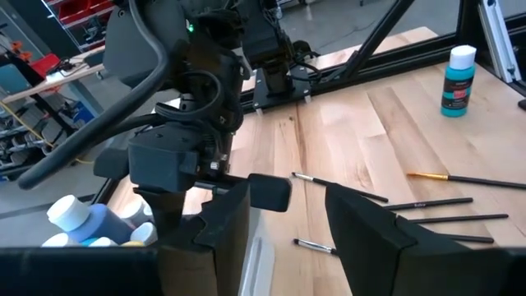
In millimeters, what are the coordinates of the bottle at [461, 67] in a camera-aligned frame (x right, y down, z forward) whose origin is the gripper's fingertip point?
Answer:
(250, -130, 240)
